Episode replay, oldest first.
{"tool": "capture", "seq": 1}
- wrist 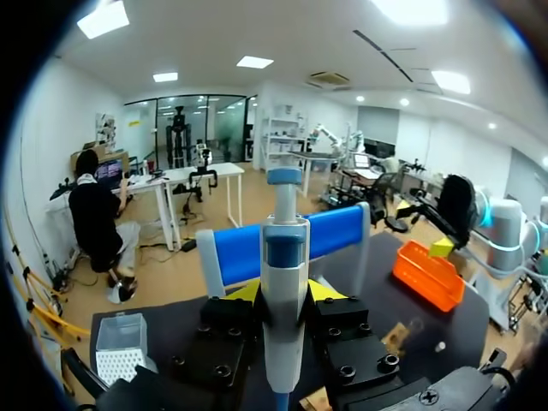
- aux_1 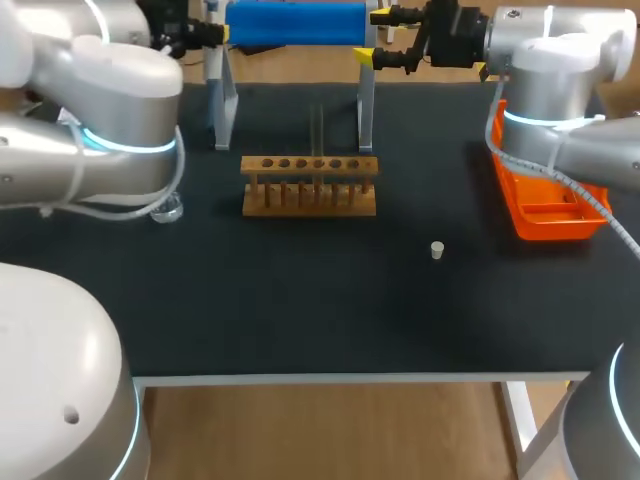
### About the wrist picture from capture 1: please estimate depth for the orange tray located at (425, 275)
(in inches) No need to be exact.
16 inches

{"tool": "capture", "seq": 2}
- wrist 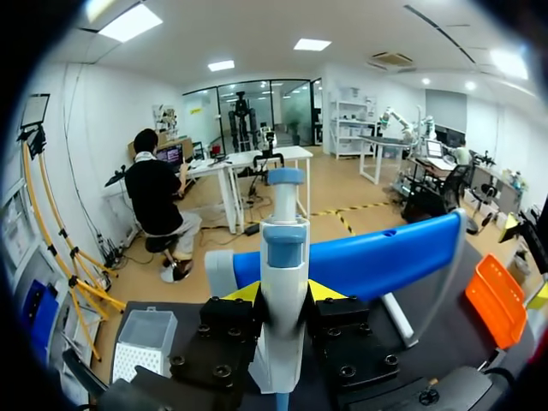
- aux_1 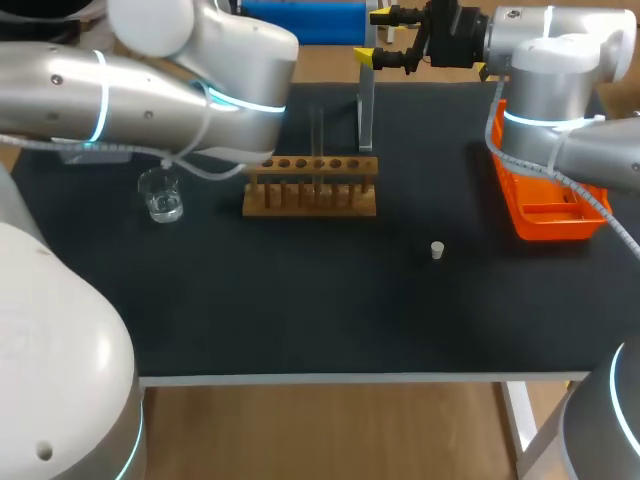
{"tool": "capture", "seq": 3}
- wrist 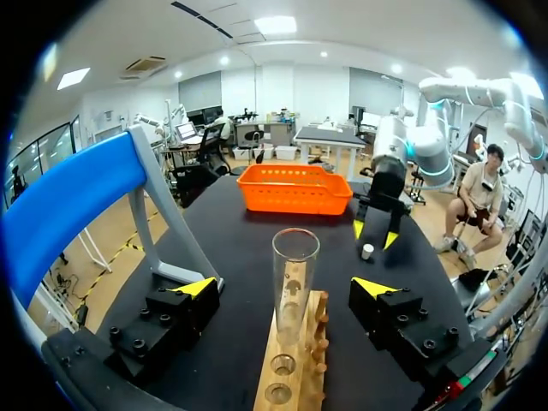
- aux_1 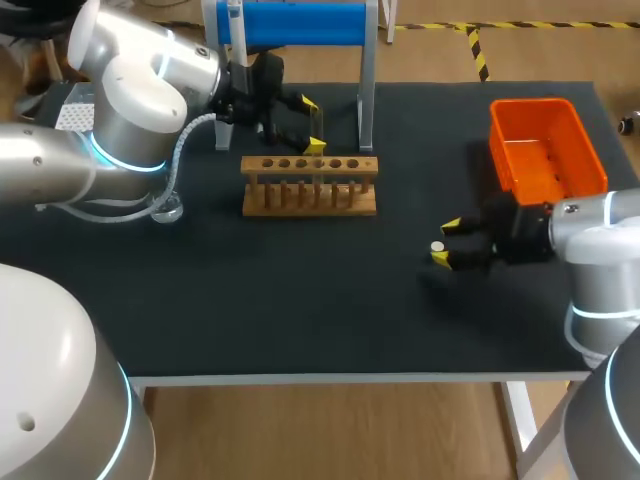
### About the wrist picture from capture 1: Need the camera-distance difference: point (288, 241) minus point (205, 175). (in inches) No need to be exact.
-55 inches

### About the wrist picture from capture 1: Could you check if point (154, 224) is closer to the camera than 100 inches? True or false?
True

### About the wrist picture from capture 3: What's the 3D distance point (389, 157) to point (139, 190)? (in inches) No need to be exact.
19 inches

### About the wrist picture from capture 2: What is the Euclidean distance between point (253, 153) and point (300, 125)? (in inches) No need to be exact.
165 inches

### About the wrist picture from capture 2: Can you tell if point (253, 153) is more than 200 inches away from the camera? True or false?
False

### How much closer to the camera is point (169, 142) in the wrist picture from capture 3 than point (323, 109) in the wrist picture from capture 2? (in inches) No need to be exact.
75 inches

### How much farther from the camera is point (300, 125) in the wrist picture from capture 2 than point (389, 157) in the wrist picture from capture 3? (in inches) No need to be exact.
192 inches

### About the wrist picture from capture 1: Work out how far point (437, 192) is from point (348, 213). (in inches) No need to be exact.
149 inches

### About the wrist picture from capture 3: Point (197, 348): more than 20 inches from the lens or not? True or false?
False

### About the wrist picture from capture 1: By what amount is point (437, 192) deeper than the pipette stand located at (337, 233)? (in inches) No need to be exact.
92 inches

